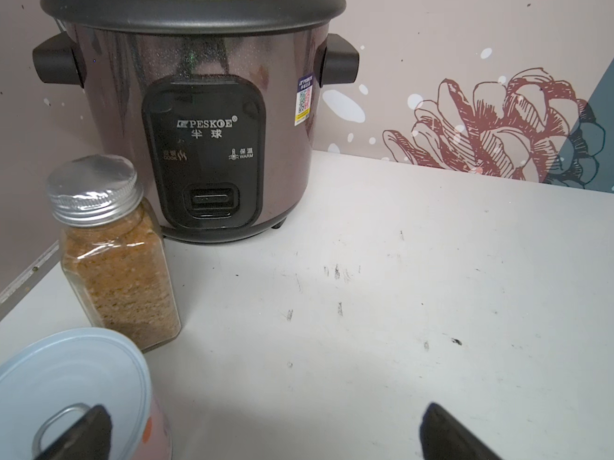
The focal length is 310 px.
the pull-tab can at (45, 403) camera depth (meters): 0.111
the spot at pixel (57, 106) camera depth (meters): 0.293
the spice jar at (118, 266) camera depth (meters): 0.148
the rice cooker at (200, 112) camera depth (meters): 0.177
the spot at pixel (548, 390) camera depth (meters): 0.224
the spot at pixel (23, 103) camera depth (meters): 0.258
